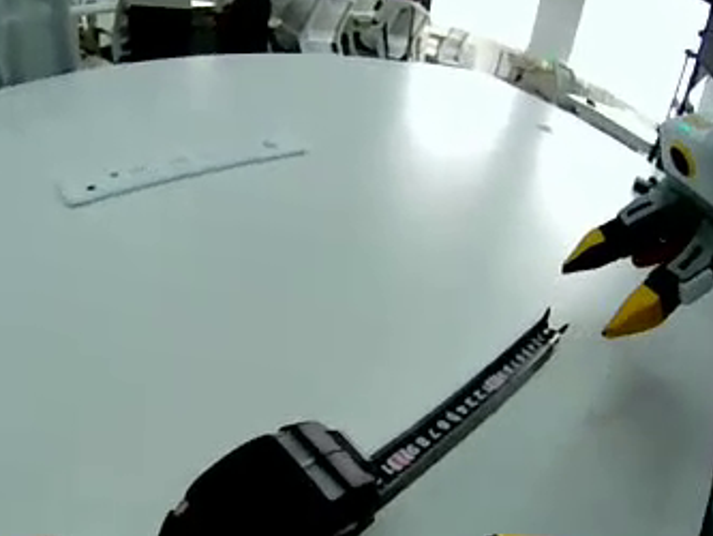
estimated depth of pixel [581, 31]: 154.2 inches.
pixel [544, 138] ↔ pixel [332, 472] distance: 37.1 inches.
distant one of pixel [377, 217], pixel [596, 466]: Pixel [377, 217].
